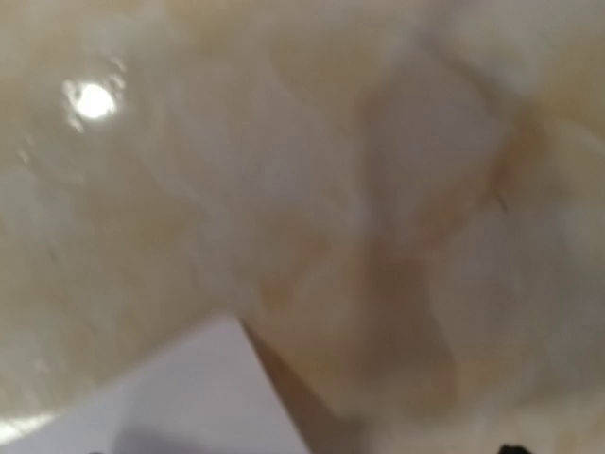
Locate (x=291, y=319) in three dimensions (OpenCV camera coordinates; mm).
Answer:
(-1, 19, 101)

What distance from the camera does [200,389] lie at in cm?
10.3

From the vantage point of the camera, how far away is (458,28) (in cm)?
9.3

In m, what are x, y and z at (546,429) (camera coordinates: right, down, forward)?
(0.065, 0.053, 0.112)

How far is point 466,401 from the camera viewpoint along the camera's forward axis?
108 millimetres

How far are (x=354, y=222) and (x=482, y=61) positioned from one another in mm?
43

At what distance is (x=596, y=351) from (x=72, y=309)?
126mm

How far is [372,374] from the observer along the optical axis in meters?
0.105

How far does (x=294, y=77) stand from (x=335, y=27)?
0.042 ft

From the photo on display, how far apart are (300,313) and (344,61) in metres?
0.053

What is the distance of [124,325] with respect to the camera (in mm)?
99

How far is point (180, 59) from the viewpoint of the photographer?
0.296ft

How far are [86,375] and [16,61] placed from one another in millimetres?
69

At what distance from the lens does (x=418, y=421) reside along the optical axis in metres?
0.109

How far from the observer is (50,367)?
0.100 metres

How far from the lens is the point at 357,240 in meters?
0.099

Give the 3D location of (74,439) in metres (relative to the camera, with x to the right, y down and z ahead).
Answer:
(-0.054, 0.051, 0.104)
